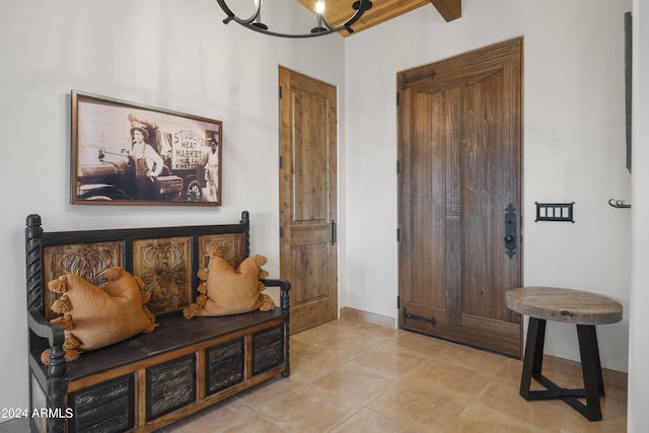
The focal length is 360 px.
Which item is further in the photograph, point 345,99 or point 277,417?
point 345,99

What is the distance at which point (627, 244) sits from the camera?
8.01ft

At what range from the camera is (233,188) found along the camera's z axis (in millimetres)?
3064

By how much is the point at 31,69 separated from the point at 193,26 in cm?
115

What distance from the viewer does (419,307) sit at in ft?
11.7

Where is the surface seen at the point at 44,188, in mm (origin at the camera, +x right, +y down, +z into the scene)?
(-1619, -164, 2070)

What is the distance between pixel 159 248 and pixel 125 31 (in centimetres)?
146

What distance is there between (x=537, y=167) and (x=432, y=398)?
1.90 meters

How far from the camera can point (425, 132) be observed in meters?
3.48

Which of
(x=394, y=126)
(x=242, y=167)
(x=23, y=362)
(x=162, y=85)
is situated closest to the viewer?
(x=23, y=362)

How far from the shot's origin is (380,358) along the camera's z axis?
3.00 metres

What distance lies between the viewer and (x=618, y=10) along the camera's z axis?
8.09 feet

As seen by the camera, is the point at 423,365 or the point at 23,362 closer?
the point at 23,362

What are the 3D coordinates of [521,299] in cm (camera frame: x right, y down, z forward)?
(126, 53, 230)

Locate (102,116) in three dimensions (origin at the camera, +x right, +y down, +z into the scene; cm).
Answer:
(-139, -63, 225)

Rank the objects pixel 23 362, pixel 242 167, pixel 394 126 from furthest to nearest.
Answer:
pixel 394 126
pixel 242 167
pixel 23 362

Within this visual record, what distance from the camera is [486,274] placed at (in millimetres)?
3111

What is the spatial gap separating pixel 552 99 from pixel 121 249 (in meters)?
3.27

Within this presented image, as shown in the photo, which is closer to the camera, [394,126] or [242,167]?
[242,167]

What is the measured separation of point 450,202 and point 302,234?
1.46 meters

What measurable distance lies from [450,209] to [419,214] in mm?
324

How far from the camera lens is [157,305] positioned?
2.47m

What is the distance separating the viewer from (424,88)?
3482 mm
